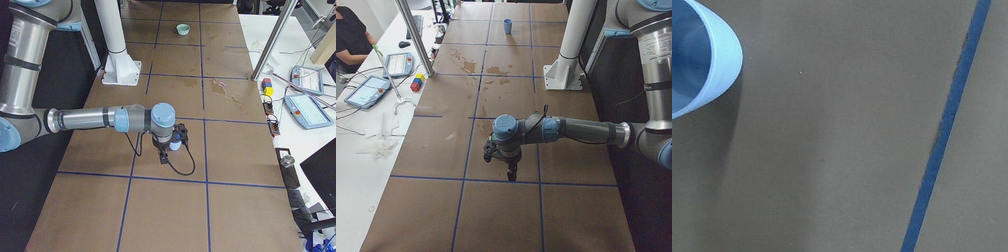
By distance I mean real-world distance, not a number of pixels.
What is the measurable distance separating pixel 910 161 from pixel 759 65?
0.470 feet

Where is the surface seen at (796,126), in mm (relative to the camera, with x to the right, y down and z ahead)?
(-35, 0, 346)

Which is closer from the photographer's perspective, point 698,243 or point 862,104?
point 862,104

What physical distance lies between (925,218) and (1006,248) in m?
0.067

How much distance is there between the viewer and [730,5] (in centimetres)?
33.4

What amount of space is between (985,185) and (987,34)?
11.8 cm

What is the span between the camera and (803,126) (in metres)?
0.346

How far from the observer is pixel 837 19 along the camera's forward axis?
1.090ft

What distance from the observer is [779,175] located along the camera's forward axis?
13.87 inches

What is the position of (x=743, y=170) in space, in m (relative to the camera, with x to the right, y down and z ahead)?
(-0.080, 0.036, 0.353)

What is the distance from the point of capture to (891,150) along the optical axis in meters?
0.346

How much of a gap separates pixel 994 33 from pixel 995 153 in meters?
0.093

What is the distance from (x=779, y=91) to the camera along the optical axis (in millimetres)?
342

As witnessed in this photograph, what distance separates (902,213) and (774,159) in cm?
11.2

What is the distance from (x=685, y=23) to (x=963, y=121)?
22.9cm

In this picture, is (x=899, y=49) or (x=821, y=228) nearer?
(x=899, y=49)

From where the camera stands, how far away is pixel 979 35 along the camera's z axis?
0.330 m

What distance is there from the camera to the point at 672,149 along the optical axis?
35.3cm

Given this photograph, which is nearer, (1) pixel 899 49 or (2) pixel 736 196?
(1) pixel 899 49

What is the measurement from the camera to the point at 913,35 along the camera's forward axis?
0.332 meters

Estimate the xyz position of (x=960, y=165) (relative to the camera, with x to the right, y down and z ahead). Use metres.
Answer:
(0.095, 0.031, 0.345)
